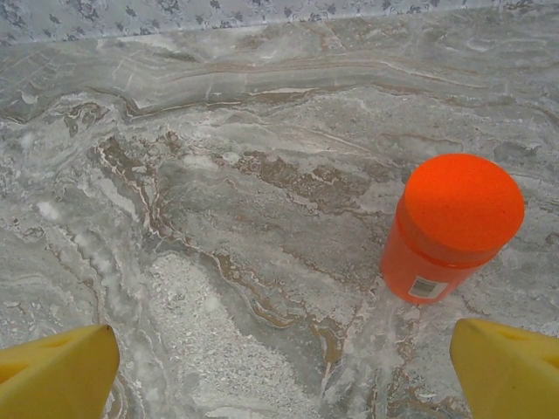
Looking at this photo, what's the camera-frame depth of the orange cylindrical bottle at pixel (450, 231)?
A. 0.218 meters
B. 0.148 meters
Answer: B.
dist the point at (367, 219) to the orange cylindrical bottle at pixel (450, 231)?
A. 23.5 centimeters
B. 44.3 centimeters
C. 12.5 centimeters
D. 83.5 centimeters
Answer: C.
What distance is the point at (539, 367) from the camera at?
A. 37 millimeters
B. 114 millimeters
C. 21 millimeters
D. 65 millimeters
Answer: D.
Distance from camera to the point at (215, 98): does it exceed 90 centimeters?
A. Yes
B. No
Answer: B.
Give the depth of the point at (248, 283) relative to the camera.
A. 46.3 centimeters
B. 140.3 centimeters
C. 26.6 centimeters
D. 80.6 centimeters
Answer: C.
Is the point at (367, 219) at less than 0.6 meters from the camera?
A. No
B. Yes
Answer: B.
